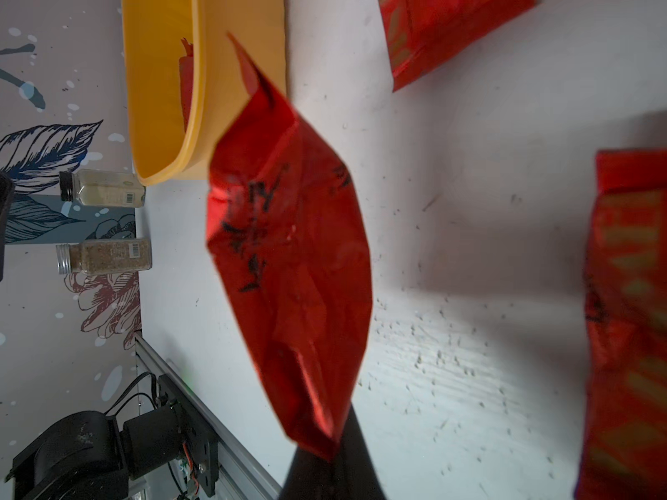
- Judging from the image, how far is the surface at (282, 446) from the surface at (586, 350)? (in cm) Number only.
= 21.1
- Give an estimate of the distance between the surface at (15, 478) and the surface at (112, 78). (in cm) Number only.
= 61.3
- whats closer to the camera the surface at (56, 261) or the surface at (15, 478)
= surface at (15, 478)
